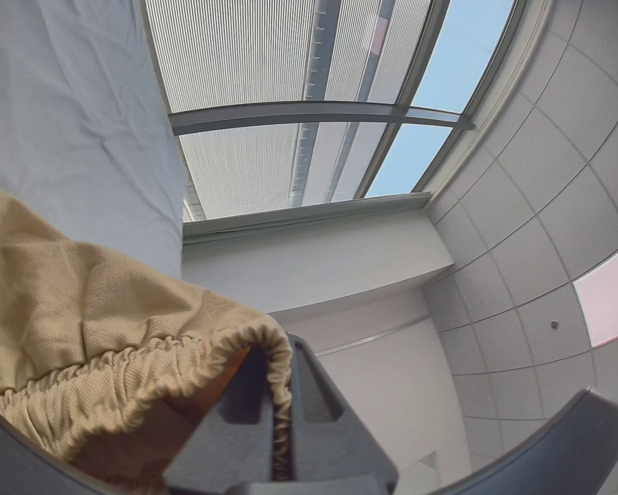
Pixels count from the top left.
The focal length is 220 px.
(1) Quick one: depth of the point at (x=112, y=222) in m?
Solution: 0.44
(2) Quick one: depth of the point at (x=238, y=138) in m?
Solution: 1.28
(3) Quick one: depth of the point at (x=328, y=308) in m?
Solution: 2.20
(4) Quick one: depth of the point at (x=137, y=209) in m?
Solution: 0.59
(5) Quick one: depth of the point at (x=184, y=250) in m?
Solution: 1.80
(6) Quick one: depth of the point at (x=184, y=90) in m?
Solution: 0.95
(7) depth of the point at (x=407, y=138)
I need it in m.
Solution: 1.82
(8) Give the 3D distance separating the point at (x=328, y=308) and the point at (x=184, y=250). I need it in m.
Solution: 1.48
